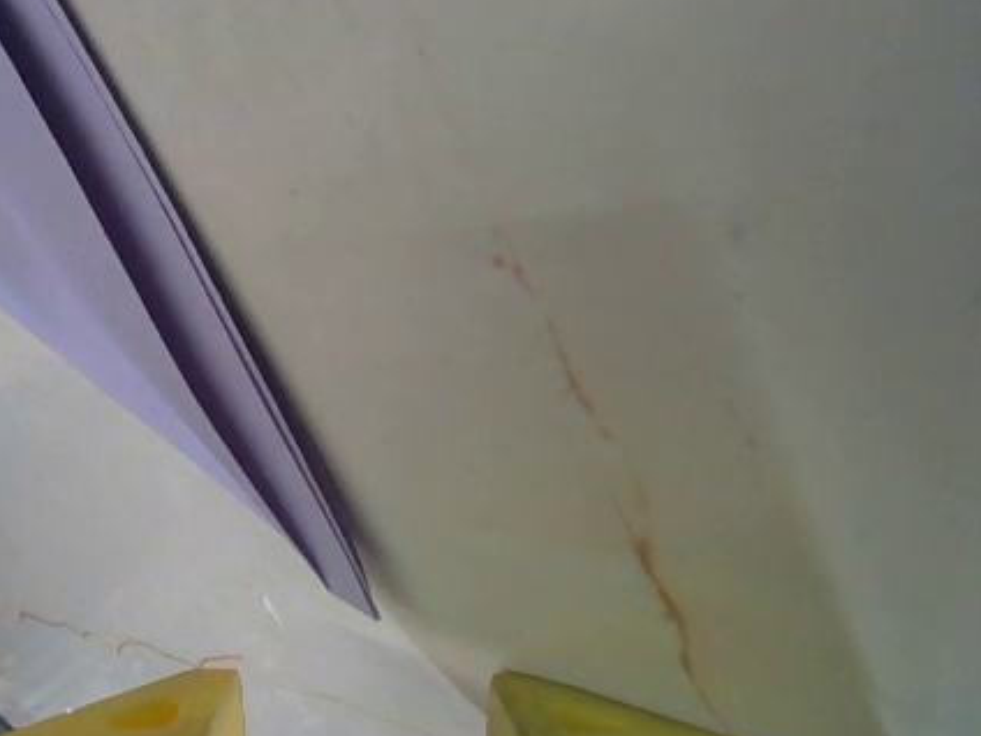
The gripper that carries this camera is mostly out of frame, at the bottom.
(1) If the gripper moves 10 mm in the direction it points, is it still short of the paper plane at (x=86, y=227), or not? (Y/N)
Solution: Y
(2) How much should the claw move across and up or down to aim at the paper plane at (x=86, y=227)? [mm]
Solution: left: 31, up: 44
